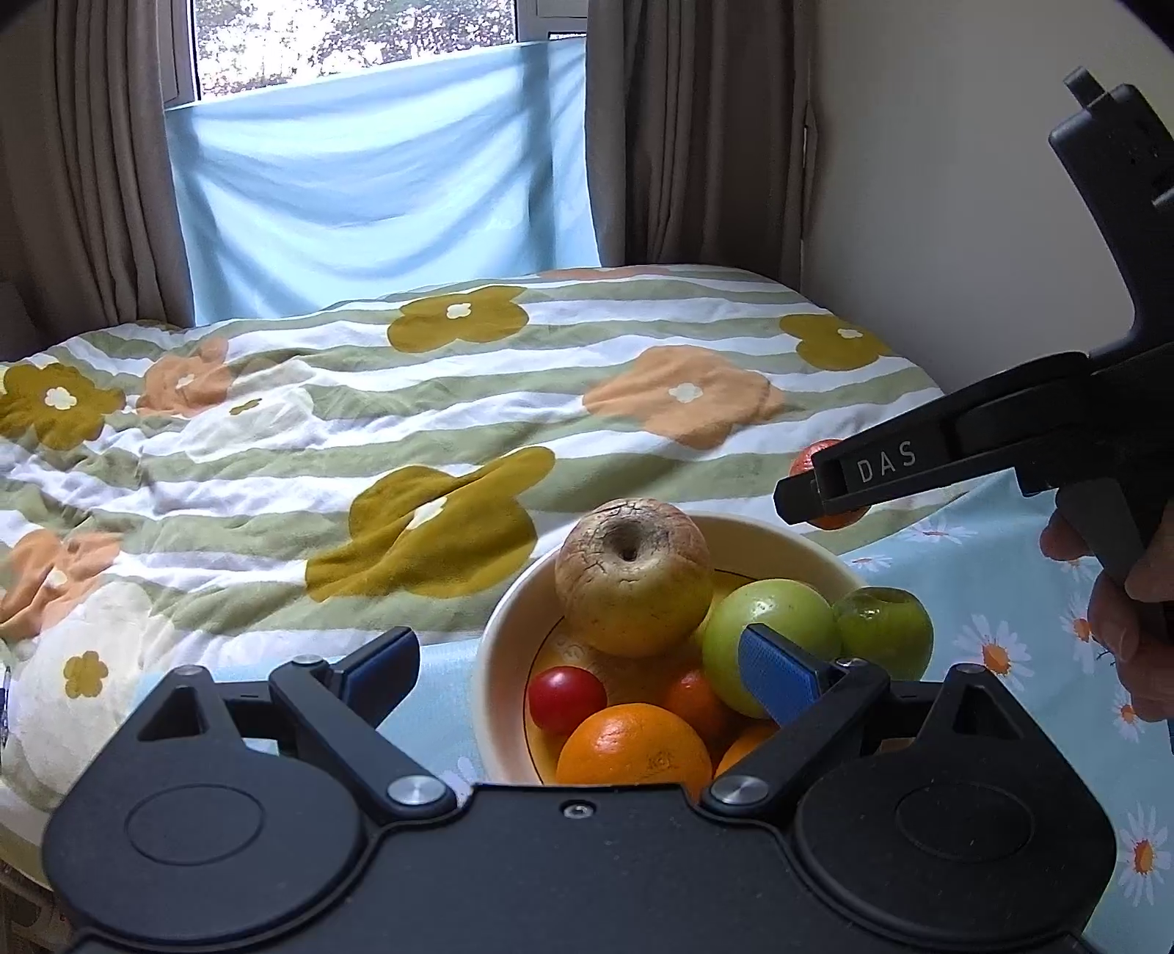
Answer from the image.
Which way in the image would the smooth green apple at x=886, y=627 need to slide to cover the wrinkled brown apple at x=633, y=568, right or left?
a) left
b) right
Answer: a
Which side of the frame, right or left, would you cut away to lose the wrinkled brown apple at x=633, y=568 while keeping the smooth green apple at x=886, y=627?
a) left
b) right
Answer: a
